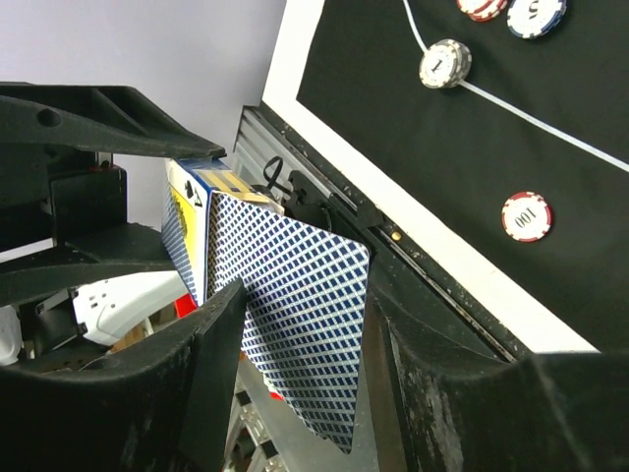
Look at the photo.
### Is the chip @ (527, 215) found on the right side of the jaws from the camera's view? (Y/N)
Y

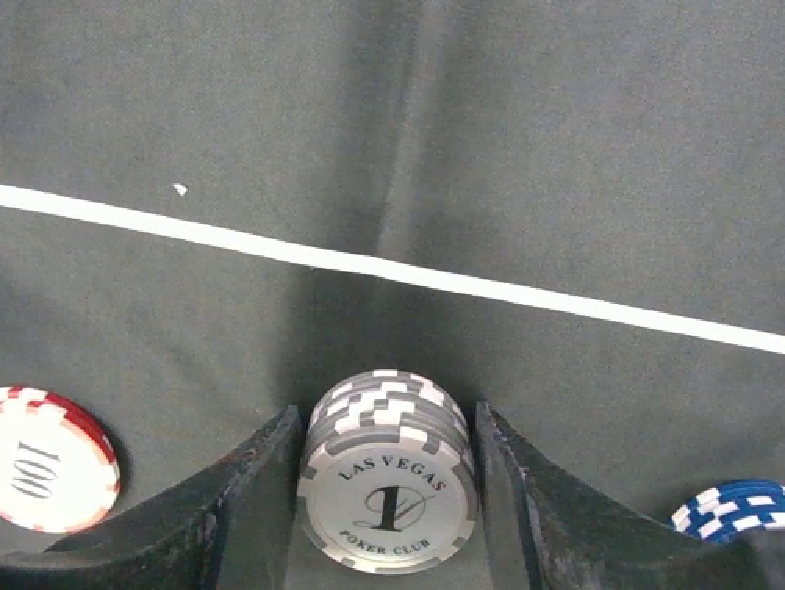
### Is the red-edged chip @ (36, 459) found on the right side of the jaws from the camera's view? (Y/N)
N

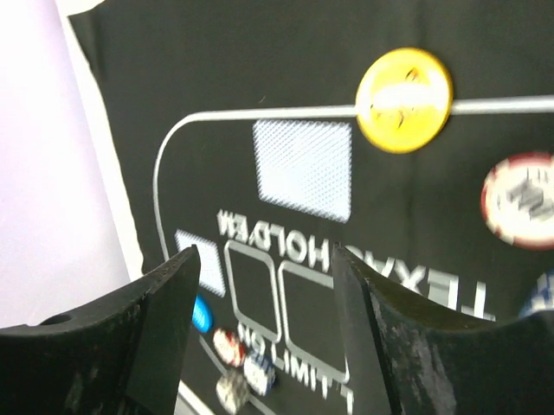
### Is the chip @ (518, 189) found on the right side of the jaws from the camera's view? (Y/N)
Y

